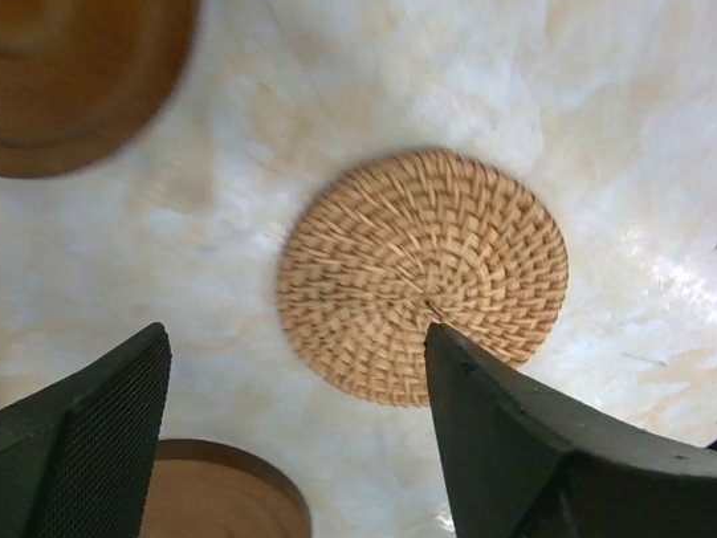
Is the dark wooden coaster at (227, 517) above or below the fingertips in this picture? below
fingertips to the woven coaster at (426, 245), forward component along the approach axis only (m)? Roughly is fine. 0.05
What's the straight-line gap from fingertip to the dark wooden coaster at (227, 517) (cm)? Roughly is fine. 13
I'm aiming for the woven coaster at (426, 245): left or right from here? right
